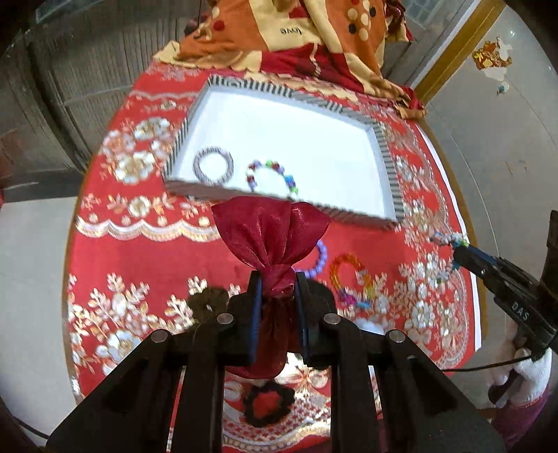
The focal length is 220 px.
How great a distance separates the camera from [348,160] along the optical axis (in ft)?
1.105

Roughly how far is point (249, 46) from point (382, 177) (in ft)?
1.365

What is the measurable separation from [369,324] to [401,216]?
0.163 meters

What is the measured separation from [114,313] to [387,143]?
1.835 ft

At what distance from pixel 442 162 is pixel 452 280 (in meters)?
0.347

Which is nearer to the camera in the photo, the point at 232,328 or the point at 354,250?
the point at 232,328

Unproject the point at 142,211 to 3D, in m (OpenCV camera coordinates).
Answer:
(-0.163, -0.020, 0.227)

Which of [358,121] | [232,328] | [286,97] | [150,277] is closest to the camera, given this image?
[232,328]

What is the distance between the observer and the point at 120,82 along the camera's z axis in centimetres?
53.4

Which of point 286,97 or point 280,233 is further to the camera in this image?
point 286,97

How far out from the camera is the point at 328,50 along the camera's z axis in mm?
406

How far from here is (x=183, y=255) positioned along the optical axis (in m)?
0.224

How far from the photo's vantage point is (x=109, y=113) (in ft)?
2.139

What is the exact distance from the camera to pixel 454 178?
45.1 centimetres

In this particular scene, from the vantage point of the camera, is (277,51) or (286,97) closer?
(286,97)

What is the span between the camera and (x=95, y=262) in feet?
0.612

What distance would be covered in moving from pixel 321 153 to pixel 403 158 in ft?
0.732

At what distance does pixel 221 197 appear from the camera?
24.6 cm

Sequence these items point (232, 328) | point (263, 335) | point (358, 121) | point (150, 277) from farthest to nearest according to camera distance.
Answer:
point (358, 121)
point (150, 277)
point (263, 335)
point (232, 328)

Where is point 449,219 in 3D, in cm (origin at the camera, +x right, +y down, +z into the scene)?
(39.9, -2.0, 37.5)

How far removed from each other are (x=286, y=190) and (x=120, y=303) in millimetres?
251

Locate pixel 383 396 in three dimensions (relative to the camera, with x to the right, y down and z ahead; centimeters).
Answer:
(3.6, 5.6, 4.8)

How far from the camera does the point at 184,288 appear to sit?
0.694 feet
